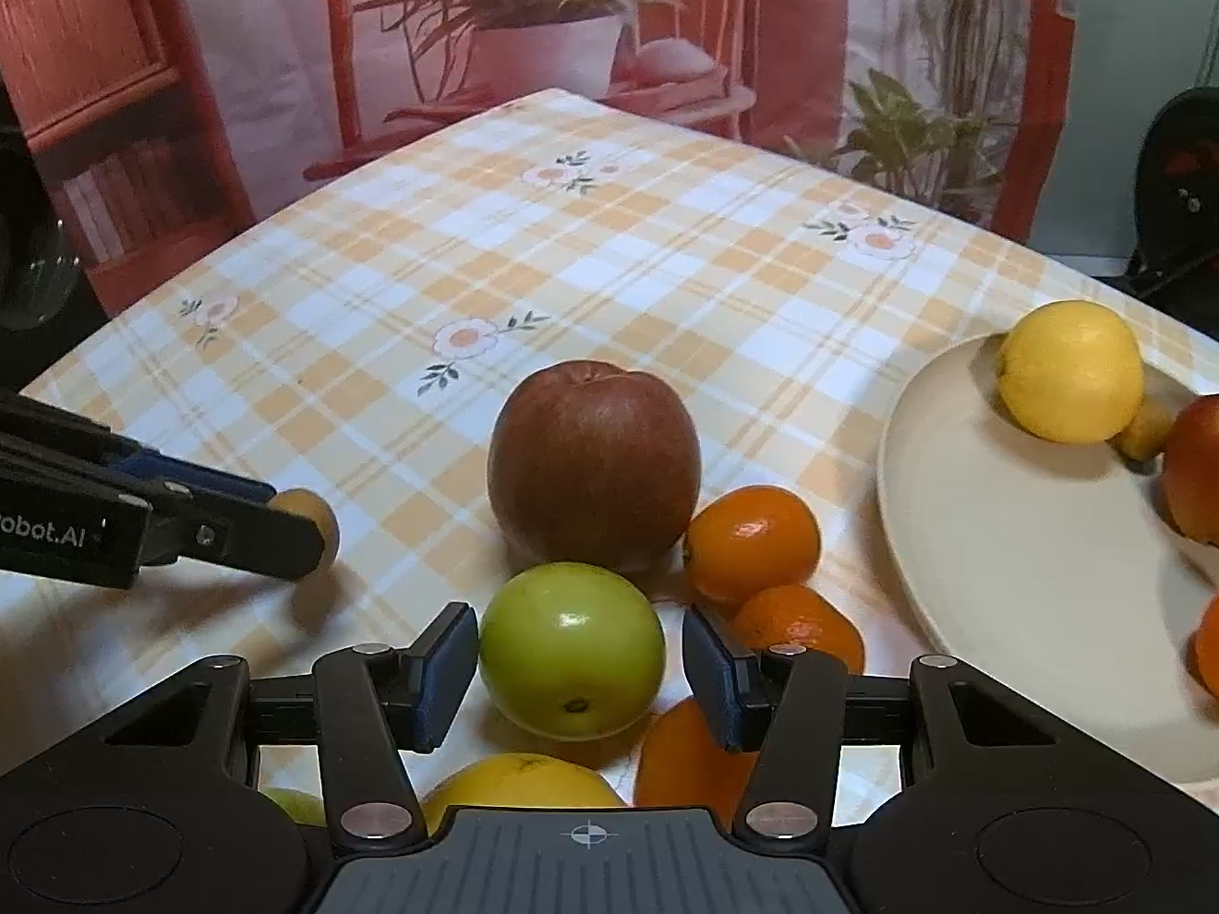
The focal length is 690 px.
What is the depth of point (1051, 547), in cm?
19.8
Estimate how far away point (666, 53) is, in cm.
59.6
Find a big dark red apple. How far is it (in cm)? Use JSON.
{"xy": [595, 463], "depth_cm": 18.0}
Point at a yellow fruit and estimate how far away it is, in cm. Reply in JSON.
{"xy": [521, 782], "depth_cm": 12.6}
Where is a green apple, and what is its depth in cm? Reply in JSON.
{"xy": [573, 650], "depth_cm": 15.6}
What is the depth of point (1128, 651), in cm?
16.6
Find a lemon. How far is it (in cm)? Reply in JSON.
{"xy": [1070, 371], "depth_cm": 20.1}
